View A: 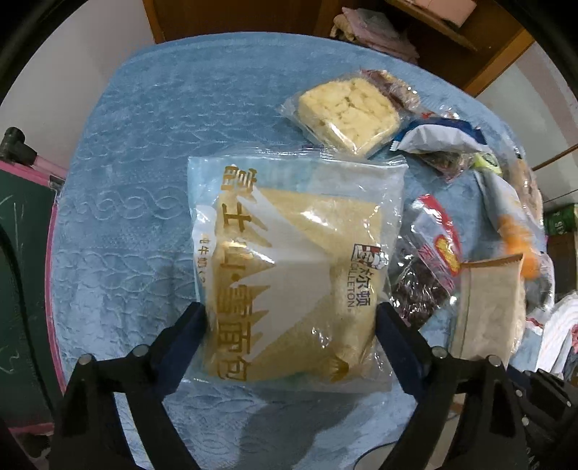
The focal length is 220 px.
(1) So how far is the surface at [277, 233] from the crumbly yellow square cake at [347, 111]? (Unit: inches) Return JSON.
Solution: {"result_in": 3.7}
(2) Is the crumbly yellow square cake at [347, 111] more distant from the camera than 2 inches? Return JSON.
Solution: {"result": true}
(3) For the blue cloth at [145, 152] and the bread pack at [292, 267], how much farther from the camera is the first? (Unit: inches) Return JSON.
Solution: {"result_in": 1.2}
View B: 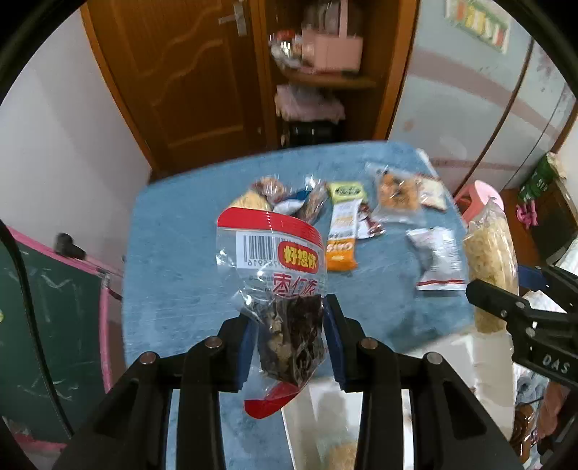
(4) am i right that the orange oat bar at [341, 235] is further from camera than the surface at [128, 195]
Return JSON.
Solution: {"result": false}
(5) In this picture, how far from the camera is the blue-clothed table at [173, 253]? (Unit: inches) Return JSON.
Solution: {"result_in": 13.4}
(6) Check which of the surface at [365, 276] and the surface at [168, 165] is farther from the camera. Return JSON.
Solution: {"result": "surface at [168, 165]"}
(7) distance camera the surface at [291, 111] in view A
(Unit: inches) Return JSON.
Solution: {"result_in": 5.3}
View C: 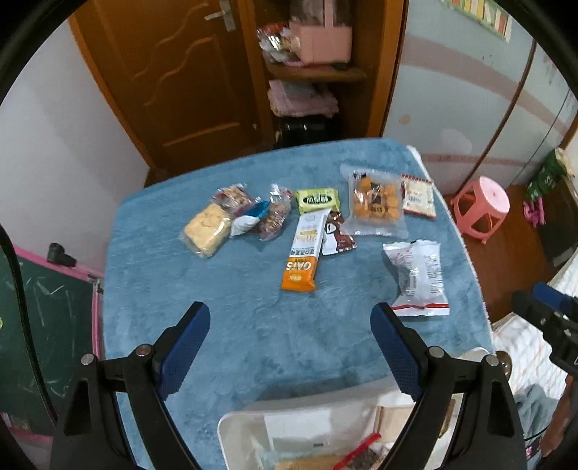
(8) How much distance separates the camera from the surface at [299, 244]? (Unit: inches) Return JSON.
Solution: {"result_in": 12.0}
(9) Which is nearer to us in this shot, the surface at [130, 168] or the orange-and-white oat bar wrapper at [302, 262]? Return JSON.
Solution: {"result": "orange-and-white oat bar wrapper at [302, 262]"}
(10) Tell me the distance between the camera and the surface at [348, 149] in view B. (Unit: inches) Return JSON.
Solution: {"result_in": 17.3}
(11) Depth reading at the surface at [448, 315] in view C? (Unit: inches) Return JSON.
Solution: {"result_in": 10.2}
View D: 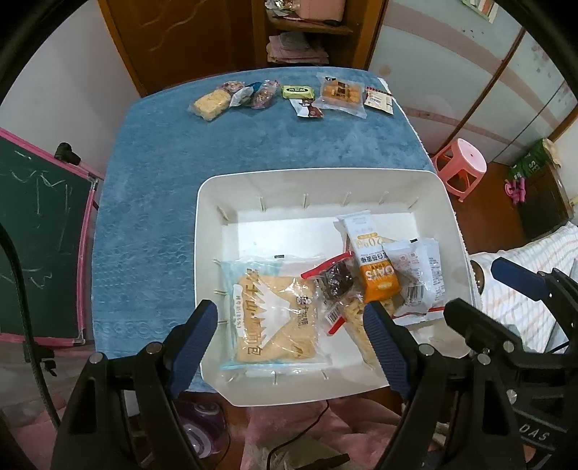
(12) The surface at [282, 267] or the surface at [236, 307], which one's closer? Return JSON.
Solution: {"result": "surface at [236, 307]"}
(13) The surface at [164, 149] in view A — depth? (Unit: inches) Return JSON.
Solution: {"result_in": 5.1}
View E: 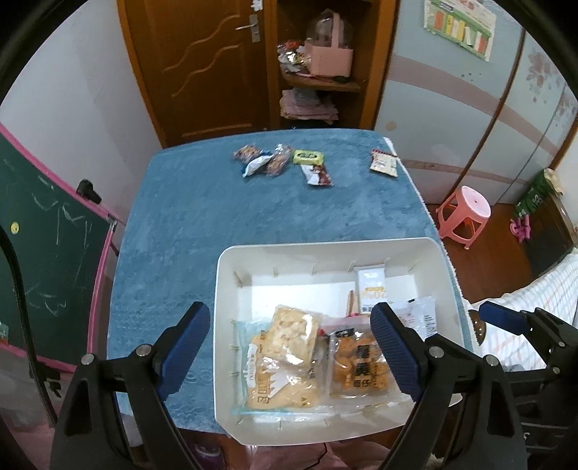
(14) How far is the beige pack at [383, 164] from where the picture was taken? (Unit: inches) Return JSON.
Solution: {"result_in": 18.4}
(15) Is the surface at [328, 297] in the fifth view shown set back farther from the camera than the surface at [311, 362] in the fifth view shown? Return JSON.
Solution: {"result": true}
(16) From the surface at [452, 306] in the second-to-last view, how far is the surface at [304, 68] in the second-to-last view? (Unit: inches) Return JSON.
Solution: {"result_in": 23.4}
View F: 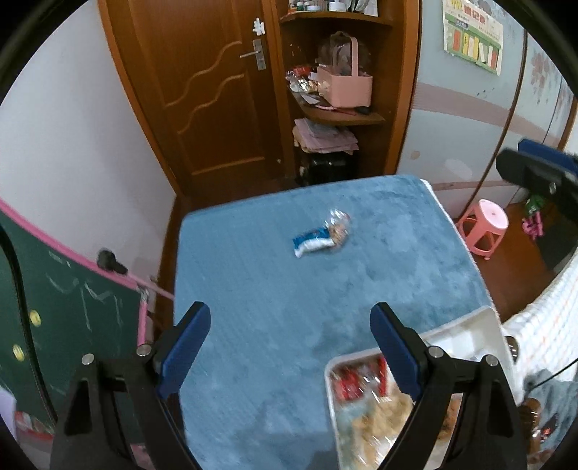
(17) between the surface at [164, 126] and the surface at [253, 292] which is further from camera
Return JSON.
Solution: {"result": "surface at [164, 126]"}
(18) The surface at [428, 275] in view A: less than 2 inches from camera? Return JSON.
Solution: {"result": false}
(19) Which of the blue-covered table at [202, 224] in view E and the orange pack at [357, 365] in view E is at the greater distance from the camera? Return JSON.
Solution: {"result": "blue-covered table"}
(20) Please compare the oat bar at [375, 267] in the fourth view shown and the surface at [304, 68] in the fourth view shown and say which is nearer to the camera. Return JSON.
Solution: {"result": "oat bar at [375, 267] in the fourth view shown"}
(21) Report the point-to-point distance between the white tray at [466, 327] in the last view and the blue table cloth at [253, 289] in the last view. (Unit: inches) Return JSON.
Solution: {"result_in": 17.0}
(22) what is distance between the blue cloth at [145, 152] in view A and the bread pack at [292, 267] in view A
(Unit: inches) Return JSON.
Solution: {"result_in": 5.3}
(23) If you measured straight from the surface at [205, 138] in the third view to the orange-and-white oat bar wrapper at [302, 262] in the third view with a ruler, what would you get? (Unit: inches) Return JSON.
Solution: {"result_in": 51.9}
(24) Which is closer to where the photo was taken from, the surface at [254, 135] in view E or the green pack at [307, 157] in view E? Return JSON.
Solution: {"result": "green pack at [307, 157] in view E"}
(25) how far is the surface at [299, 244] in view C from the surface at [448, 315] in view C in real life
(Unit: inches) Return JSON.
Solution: {"result_in": 10.1}
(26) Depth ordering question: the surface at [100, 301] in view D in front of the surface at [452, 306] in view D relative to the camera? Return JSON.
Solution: {"result": false}
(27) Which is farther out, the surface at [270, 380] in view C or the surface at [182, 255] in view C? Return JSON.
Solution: {"result": "surface at [182, 255] in view C"}
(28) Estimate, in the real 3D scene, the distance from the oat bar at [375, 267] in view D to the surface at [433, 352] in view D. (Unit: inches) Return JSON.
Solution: {"result_in": 7.5}
